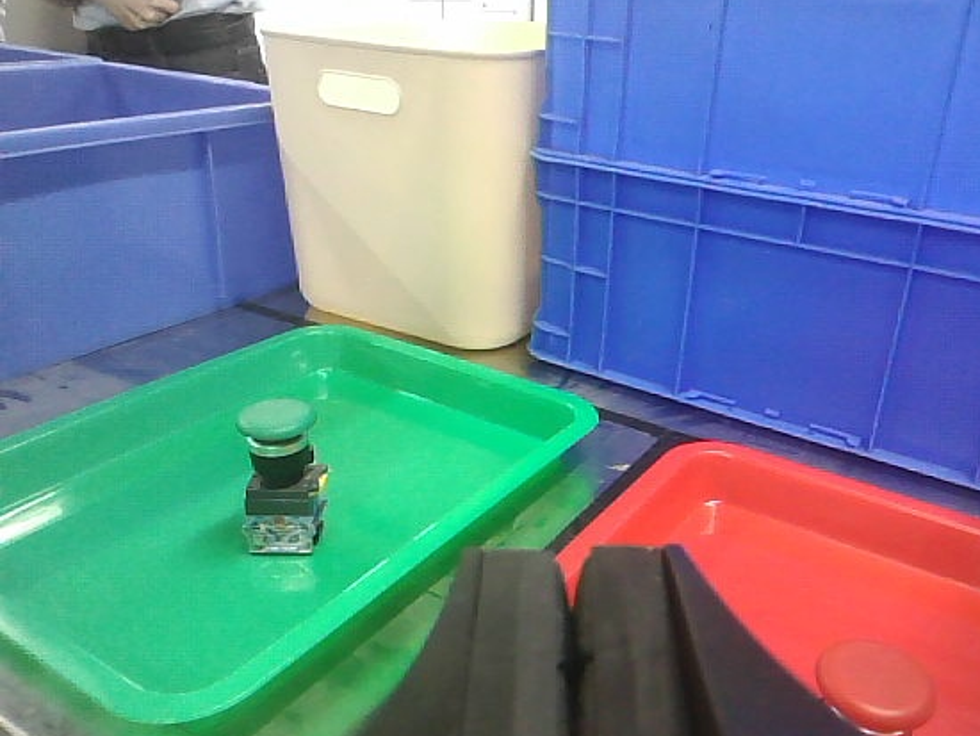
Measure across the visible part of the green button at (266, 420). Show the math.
True size ≈ 3.6 cm
Edge pixels: (237, 420), (314, 420)
Size in the image = 314 - 237 = 77 px
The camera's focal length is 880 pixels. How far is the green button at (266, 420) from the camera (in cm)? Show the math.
Depth = focal length × true size / size in the image = 880 × 3.6 / 77 = 41.1 cm
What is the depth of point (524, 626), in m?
0.093
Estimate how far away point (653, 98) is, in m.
0.575
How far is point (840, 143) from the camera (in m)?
0.524
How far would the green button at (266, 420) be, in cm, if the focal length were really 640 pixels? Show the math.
Depth = focal length × true size / size in the image = 640 × 3.6 / 77 = 29.9 cm
